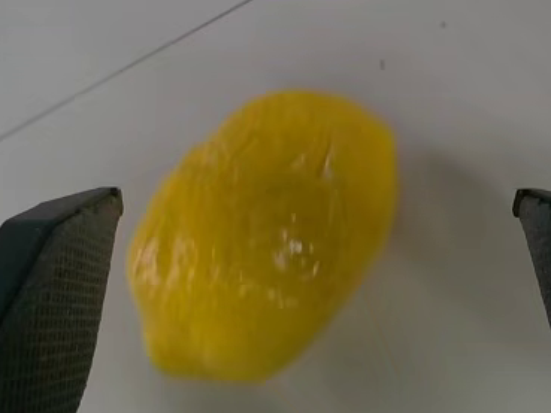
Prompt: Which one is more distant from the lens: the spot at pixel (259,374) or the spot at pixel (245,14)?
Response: The spot at pixel (245,14).

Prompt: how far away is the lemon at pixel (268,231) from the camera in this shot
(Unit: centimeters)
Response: About 12 cm.

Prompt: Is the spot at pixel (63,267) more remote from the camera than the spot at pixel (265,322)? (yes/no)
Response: No.

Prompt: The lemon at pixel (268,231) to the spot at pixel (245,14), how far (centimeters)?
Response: About 12 cm.

